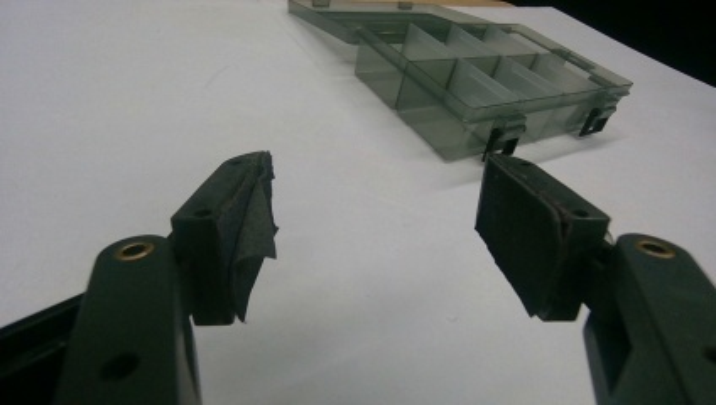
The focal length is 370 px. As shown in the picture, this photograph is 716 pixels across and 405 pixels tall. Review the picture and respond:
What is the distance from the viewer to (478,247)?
0.192 m

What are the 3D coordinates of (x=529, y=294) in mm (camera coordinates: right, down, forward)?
(41, 22, 87)

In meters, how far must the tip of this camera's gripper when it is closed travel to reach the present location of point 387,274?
0.072

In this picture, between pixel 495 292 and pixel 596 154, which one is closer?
pixel 495 292

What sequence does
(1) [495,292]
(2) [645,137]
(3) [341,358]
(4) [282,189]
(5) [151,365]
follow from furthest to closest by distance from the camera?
(2) [645,137] > (4) [282,189] > (1) [495,292] > (3) [341,358] > (5) [151,365]

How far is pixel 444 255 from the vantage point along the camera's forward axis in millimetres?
184

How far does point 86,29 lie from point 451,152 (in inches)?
11.30

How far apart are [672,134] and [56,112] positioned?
49.9 centimetres

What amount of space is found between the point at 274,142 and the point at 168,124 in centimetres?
6.2

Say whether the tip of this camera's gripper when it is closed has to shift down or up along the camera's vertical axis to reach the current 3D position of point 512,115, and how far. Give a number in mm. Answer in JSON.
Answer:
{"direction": "up", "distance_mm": 52}

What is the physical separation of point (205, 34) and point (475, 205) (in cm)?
26.3

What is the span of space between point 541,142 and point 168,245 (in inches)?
11.31

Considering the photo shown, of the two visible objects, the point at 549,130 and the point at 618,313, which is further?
the point at 549,130

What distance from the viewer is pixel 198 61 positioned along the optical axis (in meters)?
0.274

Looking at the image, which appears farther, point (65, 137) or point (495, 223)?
point (65, 137)

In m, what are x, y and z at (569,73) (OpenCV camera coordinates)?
(0.173, -0.106, 0.298)

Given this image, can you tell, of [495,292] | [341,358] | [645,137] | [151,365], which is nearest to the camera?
[151,365]

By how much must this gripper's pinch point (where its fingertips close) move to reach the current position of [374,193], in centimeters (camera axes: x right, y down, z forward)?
(0.4, -0.1, 9.9)

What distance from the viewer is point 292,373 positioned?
0.130 m

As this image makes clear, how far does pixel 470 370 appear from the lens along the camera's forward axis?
5.65 inches

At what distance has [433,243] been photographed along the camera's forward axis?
0.616 ft

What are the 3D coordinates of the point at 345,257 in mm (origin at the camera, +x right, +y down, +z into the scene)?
(-6, 25, 170)

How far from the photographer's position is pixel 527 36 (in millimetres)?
367

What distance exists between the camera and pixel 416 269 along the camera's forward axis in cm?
17.4

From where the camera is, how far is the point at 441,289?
16.8 cm

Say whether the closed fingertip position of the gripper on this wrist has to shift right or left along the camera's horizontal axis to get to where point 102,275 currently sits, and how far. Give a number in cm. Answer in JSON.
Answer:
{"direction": "left", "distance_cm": 5.0}

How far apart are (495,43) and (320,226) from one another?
27.5 cm
